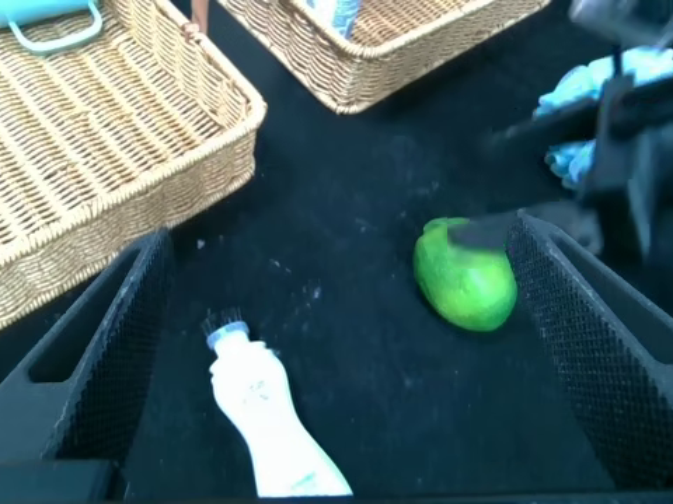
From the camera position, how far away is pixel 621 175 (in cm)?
20.8

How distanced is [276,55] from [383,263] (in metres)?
0.229

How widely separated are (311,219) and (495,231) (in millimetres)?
144

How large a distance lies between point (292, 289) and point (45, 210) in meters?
0.178

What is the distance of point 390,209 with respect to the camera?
37.5cm

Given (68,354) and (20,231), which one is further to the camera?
(20,231)

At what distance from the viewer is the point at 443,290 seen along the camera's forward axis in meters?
0.306

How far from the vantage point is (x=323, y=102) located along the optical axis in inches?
16.25

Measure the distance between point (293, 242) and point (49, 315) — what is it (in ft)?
0.555

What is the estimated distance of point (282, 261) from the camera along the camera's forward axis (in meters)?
0.330

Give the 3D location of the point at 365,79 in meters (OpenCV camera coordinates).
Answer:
(0.024, -0.150, 0.393)

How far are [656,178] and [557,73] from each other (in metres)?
0.356

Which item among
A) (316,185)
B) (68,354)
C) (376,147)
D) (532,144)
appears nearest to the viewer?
(68,354)

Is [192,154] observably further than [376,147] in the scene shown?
No

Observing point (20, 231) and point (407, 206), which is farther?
point (407, 206)

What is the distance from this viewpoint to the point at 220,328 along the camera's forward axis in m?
0.269

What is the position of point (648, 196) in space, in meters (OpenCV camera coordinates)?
(0.143, -0.025, 0.217)

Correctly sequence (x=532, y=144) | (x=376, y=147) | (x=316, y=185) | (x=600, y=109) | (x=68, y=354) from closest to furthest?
(x=68, y=354), (x=600, y=109), (x=532, y=144), (x=316, y=185), (x=376, y=147)

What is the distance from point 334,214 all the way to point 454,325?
0.123 metres

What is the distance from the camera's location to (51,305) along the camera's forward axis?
274 mm

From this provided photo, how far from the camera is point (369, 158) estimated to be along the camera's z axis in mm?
395

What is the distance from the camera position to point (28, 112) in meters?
0.326

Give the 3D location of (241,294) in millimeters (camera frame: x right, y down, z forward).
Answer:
(-66, 30, 310)
